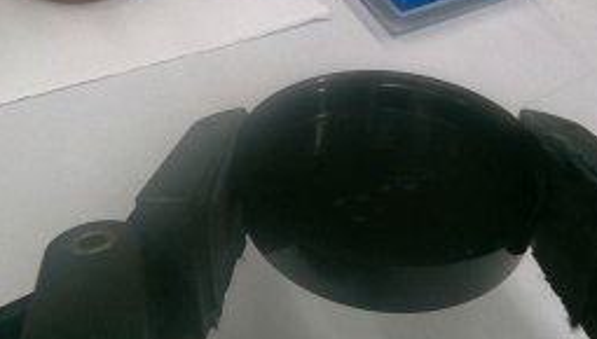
Question: For this image, determine the depth of the paper @ <83, 29>.
Answer: about 7.7 inches

Question: Compared with the spot at pixel <155, 267>, is the spot at pixel <324, 26> farther from the camera? Reply YES or NO.
Answer: YES

Question: So how far away from us is the spot at pixel <579, 185> in this picture?
Answer: about 3.1 inches

Question: From this vantage point, how far off is the spot at pixel <43, 57>?
Answer: about 7.4 inches

Question: So which is further, the spot at pixel <558, 234> or the spot at pixel <26, 148>?
Answer: the spot at pixel <26, 148>

